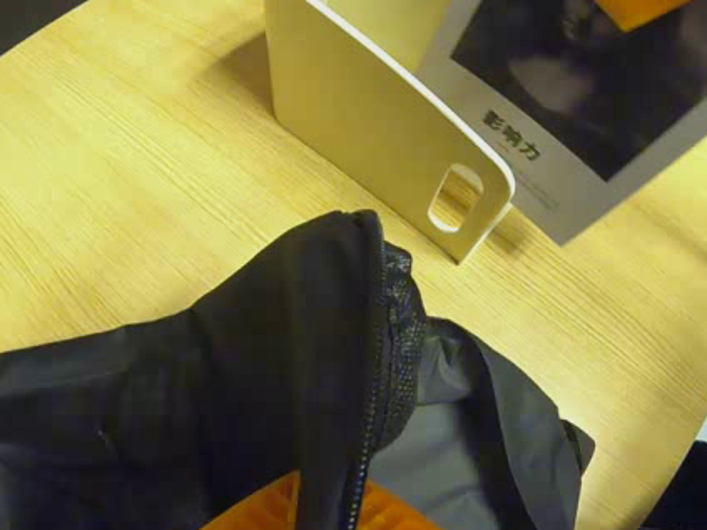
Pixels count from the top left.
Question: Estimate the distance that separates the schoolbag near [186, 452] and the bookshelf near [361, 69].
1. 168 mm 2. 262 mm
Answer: 2

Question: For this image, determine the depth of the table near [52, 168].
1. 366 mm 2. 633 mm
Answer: 1

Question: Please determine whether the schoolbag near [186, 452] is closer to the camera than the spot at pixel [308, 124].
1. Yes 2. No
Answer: 1

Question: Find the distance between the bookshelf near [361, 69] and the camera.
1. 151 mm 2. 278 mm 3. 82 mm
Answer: 2

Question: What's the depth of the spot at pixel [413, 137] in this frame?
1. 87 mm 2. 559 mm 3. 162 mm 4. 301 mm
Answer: 4

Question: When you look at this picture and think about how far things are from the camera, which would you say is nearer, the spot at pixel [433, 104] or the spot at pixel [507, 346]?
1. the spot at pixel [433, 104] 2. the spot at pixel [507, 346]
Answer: 1

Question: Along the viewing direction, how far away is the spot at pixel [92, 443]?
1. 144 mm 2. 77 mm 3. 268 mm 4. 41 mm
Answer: 3

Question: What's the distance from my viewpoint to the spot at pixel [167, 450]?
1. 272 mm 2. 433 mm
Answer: 1

